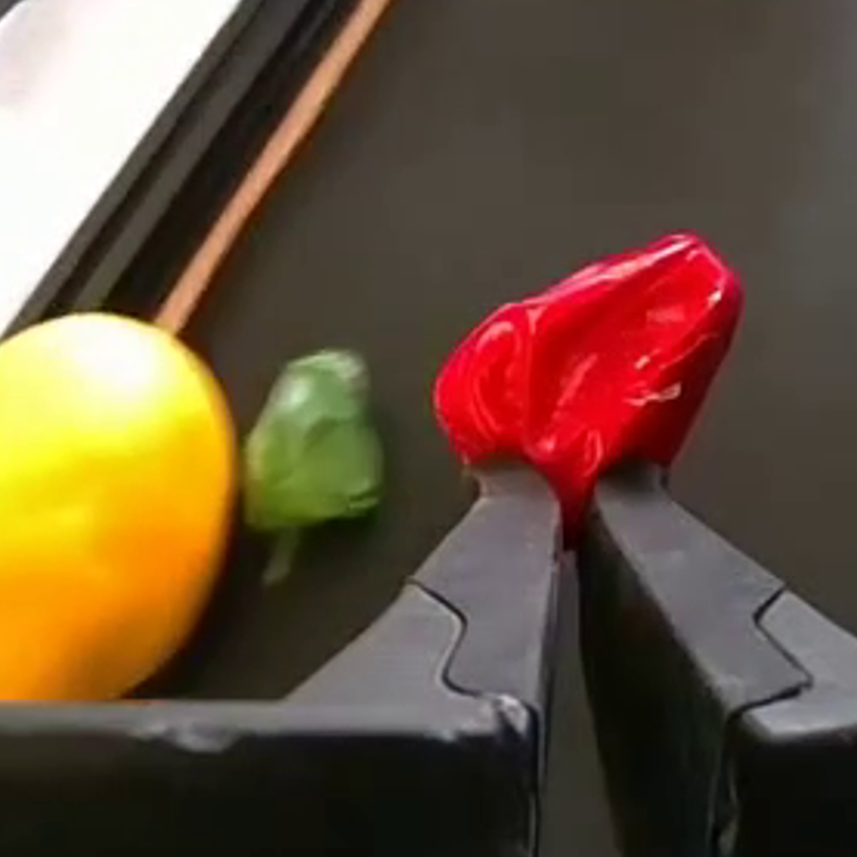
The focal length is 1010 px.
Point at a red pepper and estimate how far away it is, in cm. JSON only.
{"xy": [580, 375], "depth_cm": 11.1}
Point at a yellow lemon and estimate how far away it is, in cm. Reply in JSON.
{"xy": [72, 496], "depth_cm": 17.3}
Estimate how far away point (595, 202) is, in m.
0.24
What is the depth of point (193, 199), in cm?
25.6
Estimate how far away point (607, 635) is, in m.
0.09
